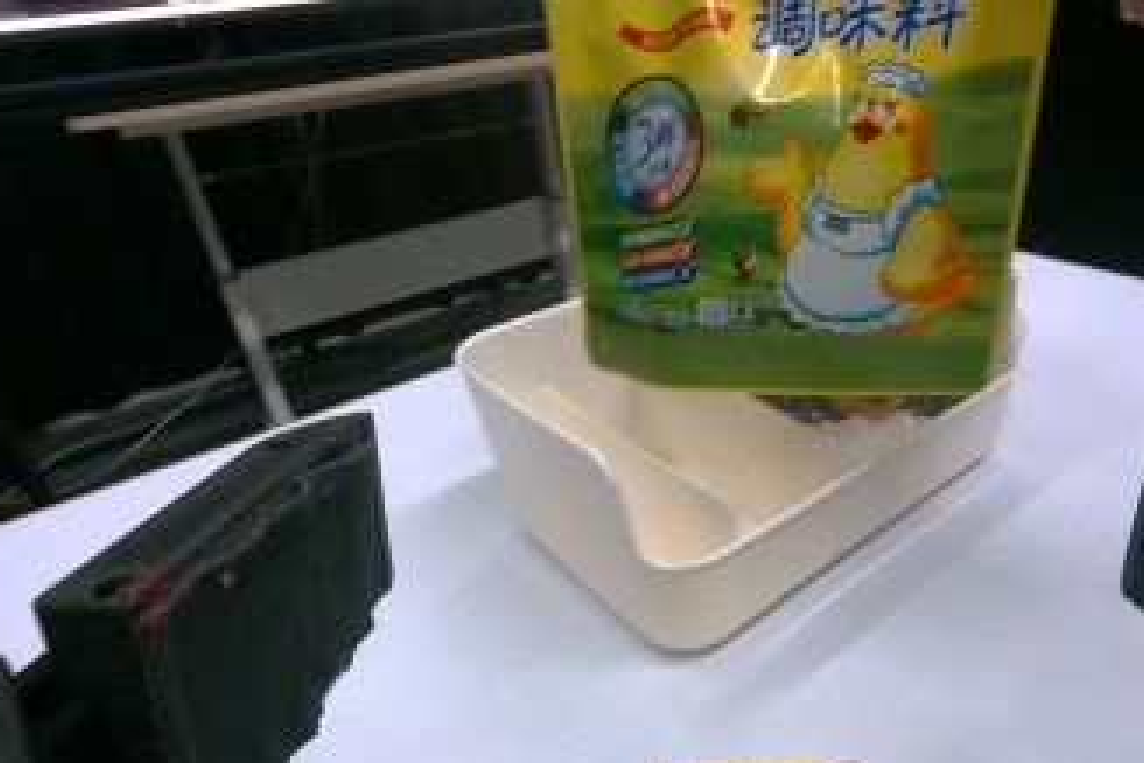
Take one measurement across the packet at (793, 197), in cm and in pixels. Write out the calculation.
True size ≈ 14.9 cm
Edges: (572, 197), (1019, 197)
Apparent size = 1019 − 572 = 447 px
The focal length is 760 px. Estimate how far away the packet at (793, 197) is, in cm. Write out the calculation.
Depth = focal length × true size / apparent size = 760 × 14.9 / 447 = 25.3 cm
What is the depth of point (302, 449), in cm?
7.6
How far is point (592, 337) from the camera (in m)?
0.293
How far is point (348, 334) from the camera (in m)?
2.159
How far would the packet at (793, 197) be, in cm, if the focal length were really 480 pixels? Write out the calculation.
Depth = focal length × true size / apparent size = 480 × 14.9 / 447 = 16.0 cm
